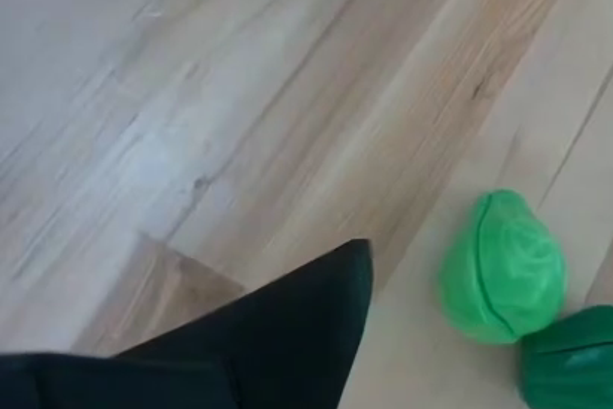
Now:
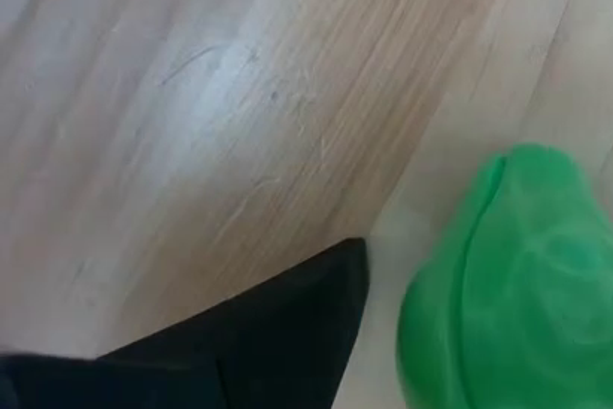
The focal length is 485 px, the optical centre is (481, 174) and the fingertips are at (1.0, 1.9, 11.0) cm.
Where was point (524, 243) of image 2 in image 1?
[505, 223]
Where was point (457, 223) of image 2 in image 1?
[467, 223]
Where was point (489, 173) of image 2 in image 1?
[484, 199]
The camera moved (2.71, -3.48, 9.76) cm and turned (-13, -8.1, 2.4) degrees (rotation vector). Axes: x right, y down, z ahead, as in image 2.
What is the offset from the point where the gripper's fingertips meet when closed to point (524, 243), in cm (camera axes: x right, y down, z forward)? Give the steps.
Same point in image 1: (505, 223)
Lens distortion: small
With the camera's turn undone = (505, 223) rotated by (13, 8.1, -2.4) degrees = (575, 110)
Parallax in y = 110 - 243 = -133 px
Pixels from centre = 110 - 174 = -64 px
Depth = (focal length × move down - pixels from centre × move ahead) / parallax = (485 × (-3.48) - (-64) × 9.76) / (-133) = (-1687.8 - (-624.64)) / (-133) = -1063.16 / (-133) = 8.0 cm
Right of the camera = (x - centre x) × depth / focal length = (524 - 481) × 8.0 / 485 = 0.7 cm
Down from the camera = (y - centre y) × depth / focal length = (243 - 174) × 8.0 / 485 = 1.1 cm
Offset = (right, down, depth) - fingertips = (0.7, 1.1, 8.0) - (1.0, 1.9, 11.0) = (-0.3, -0.8, -3.0) cm
Would the fingertips close on that exact spot? maybe
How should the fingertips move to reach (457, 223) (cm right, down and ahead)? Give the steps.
Same point in image 1: (467, 223)
Lens distortion: small
With the camera's turn undone = (467, 223) rotated by (13, 8.1, -2.4) degrees = (536, 111)
Parallax in y = 111 - 223 = -112 px
Pixels from centre = 111 - 174 = -63 px
Depth = (focal length × move down - pixels from centre × move ahead) / parallax = (485 × (-3.48) - (-63) × 9.76) / (-112) = (-1687.8 - (-614.88)) / (-112) = -1072.92 / (-112) = 9.6 cm
Right of the camera = (x - centre x) × depth / focal length = (457 - 481) × 9.6 / 485 = -0.5 cm
Down from the camera = (y - centre y) × depth / focal length = (223 - 174) × 9.6 / 485 = 1.0 cm
Offset = (right, down, depth) - fingertips = (-0.5, 1.0, 9.6) - (1.0, 1.9, 11.0) = (-1.5, -0.9, -1.4) cm
Would the fingertips close on that exact spot? maybe
